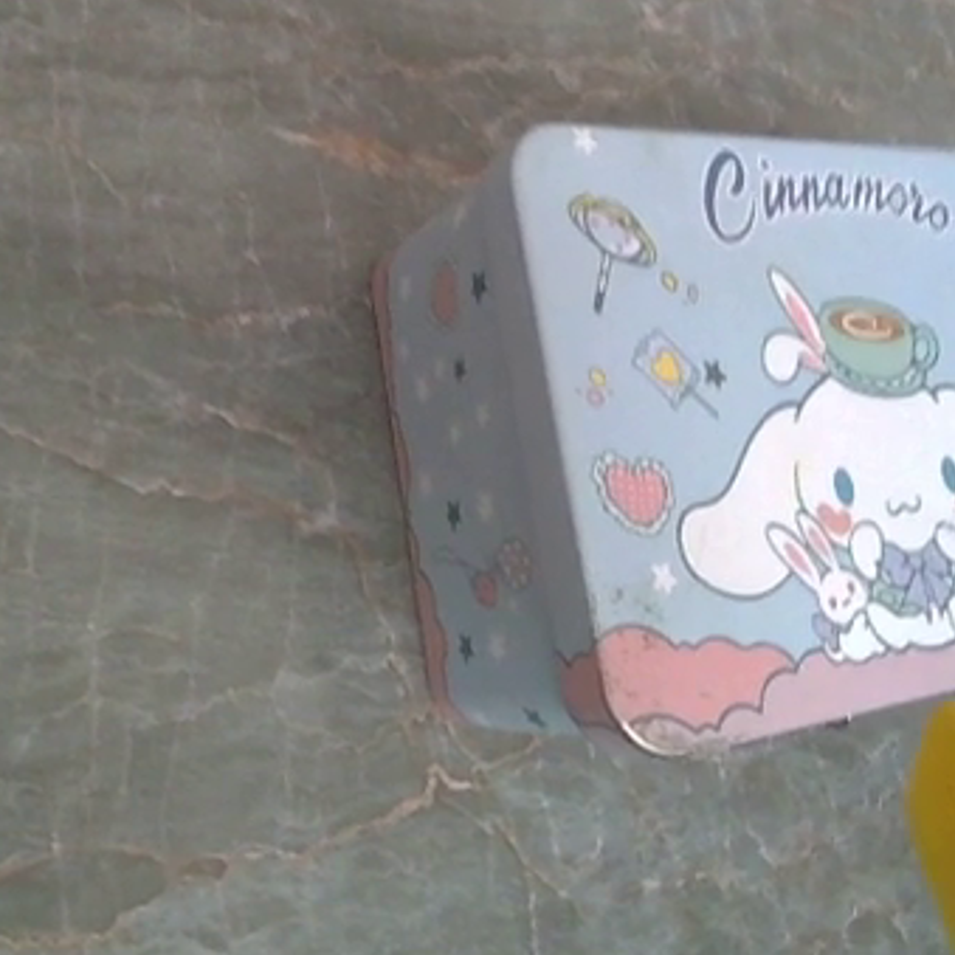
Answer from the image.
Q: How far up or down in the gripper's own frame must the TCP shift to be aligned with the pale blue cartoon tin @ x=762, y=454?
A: 0.05 meters down
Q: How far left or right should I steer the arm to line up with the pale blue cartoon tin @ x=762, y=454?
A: 0.09 meters to the right
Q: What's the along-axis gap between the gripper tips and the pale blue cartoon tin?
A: 0.13 meters
